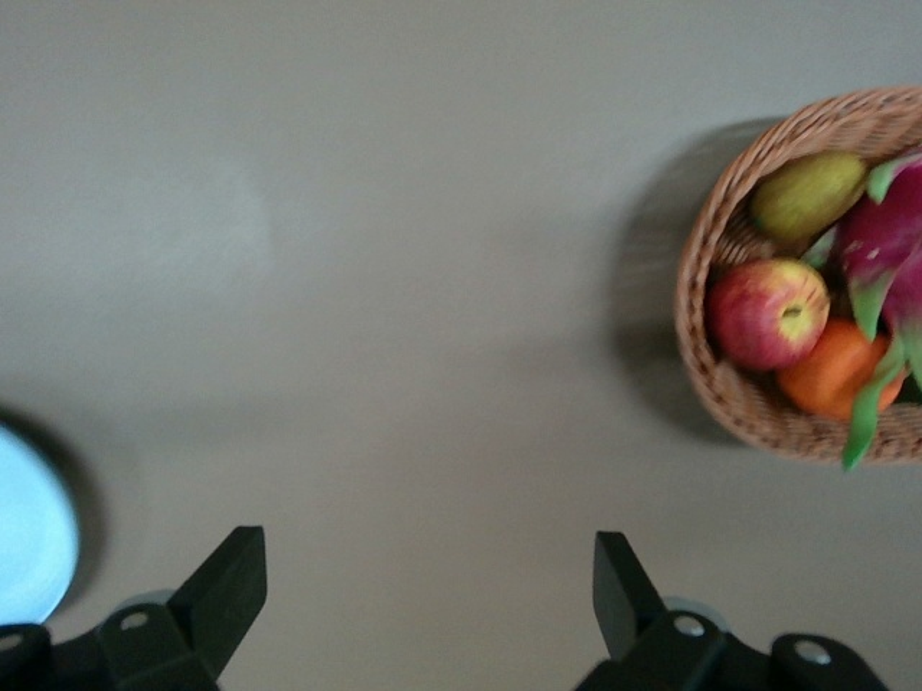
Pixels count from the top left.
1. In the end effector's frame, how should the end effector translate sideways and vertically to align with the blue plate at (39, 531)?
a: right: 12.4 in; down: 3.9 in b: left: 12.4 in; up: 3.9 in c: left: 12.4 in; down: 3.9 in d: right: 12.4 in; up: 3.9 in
c
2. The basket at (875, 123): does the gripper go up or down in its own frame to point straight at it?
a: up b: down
a
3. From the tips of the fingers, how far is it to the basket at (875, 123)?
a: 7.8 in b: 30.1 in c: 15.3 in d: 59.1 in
c
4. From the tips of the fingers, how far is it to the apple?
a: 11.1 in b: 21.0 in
a
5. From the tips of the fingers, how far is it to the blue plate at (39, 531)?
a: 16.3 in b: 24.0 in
a
